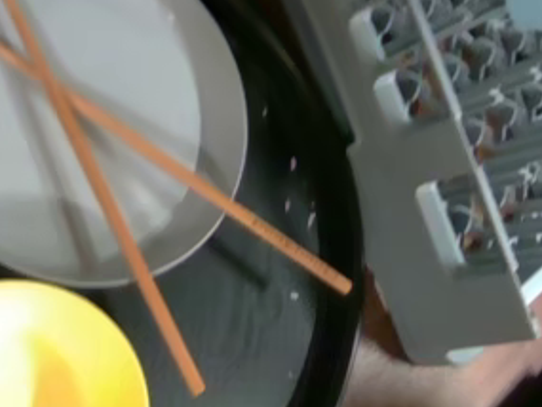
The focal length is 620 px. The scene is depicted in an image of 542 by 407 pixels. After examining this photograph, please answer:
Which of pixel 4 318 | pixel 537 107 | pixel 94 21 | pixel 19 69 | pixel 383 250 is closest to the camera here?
pixel 4 318

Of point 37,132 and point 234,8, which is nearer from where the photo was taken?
point 37,132

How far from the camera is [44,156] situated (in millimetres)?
312

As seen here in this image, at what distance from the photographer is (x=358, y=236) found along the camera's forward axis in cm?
40.6

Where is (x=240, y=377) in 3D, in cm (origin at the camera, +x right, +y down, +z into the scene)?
(-1.8, 10.3, 35.9)

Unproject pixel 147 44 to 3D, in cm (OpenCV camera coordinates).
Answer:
(-7.1, -9.1, 35.7)

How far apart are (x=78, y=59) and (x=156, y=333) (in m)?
0.154

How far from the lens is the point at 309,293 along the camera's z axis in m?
0.397

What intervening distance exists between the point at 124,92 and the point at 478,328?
259mm

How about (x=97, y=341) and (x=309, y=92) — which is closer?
(x=97, y=341)

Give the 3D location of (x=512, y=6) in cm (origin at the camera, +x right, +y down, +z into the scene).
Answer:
(13.9, -11.4, 37.1)

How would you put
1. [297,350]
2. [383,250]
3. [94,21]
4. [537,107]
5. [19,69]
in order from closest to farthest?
[19,69] → [94,21] → [297,350] → [383,250] → [537,107]

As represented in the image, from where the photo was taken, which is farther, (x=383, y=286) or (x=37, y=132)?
(x=383, y=286)

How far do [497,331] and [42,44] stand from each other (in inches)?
12.24

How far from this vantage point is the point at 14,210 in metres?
0.299

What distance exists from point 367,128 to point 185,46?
12.4 cm

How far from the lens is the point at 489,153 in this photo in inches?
20.38

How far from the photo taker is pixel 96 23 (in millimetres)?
341

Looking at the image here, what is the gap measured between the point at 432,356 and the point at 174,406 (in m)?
0.191

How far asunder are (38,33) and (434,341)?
312 mm

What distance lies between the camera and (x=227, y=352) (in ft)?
1.170

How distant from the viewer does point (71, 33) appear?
1.089 feet

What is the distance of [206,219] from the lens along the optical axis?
345 millimetres
